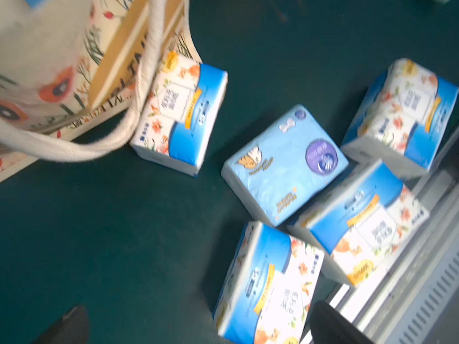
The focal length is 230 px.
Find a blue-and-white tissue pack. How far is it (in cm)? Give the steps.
Pixel: (291, 160)
Edge pixels: (258, 135), (309, 198)
Size in the image = √((309 − 258)² + (198 − 135)²) = 81 px
Physical size ≈ 9.9 cm
Depth = focal length × physical size ÷ size in the image = 230 × 9.9 ÷ 81 = 28.1 cm
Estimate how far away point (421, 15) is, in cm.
41.2
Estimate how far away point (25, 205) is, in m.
0.321
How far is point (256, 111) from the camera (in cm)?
36.4
